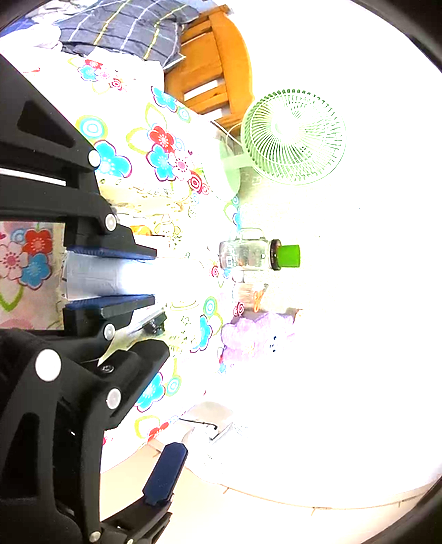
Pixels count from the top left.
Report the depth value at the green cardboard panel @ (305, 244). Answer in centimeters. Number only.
51.8
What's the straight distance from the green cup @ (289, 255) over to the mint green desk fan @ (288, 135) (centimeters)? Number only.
24.6
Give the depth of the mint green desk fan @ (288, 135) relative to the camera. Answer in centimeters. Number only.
28.4
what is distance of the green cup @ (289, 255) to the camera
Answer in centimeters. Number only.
42.1
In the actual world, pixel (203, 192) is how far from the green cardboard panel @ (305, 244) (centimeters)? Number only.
30.3
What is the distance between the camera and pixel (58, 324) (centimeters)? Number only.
20.2
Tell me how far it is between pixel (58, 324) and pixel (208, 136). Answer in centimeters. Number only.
51.9
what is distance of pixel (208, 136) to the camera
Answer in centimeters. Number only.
45.4
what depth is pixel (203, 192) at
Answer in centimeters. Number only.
44.6
